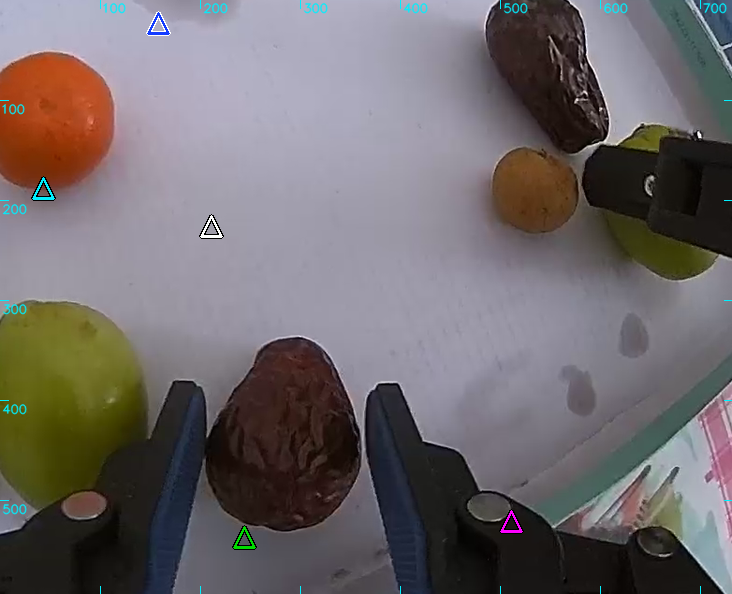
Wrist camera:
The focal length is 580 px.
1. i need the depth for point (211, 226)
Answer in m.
0.151
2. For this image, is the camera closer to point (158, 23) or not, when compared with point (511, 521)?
no
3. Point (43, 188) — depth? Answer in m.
0.126
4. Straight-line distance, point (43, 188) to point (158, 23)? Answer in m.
0.070
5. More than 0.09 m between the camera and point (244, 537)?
yes
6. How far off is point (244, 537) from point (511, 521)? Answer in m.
0.085
